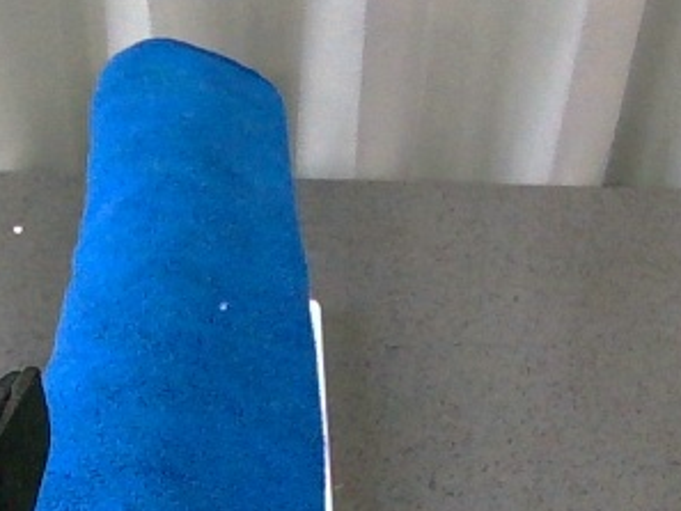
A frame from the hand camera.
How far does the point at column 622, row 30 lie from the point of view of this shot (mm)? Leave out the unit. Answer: 665
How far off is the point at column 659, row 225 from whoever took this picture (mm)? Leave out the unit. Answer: 693
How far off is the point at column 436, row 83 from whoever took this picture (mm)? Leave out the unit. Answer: 703
